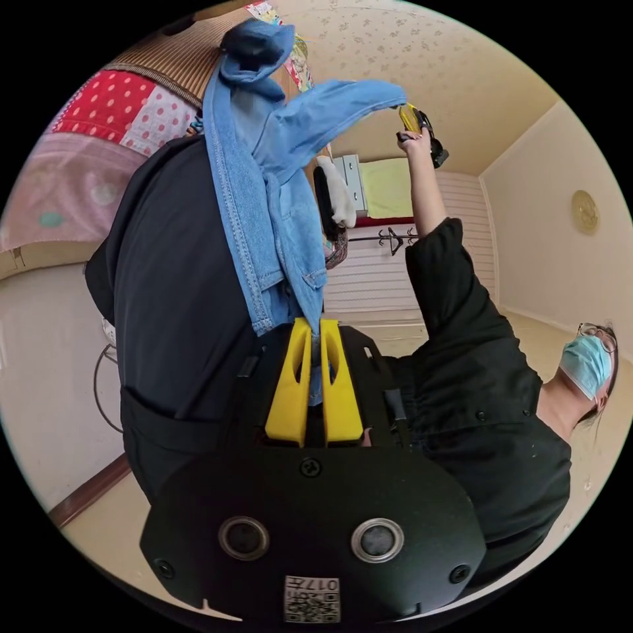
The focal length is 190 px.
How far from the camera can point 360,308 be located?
104.55 inches

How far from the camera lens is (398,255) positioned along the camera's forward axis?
89.91 inches

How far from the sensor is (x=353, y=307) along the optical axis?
8.792 feet

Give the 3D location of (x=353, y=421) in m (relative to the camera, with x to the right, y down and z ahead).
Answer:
(0.012, 0.038, 0.065)

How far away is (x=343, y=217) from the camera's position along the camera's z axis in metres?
0.774

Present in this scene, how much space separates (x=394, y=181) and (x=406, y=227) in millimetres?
616

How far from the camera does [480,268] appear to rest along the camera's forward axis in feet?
6.797

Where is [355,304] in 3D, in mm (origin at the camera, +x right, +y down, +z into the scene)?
(500, -273, 2658)

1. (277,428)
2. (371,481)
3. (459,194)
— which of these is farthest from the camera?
(459,194)

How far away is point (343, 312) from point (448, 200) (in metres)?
2.326

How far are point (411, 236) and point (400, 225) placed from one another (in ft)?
0.729

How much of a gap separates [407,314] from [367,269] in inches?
33.30

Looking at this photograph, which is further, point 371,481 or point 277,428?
point 277,428

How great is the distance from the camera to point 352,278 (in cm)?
255.5

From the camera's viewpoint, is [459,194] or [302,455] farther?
[459,194]

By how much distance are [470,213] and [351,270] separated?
206.5cm

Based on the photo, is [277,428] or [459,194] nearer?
[277,428]

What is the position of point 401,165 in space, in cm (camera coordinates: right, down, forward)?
(101.6, -198.7, 170.4)

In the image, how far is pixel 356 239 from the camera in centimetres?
228.0

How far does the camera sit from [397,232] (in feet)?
7.124

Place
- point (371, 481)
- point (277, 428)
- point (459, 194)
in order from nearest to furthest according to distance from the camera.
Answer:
1. point (371, 481)
2. point (277, 428)
3. point (459, 194)

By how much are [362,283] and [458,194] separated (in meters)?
2.061

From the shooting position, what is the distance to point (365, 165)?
1809 mm
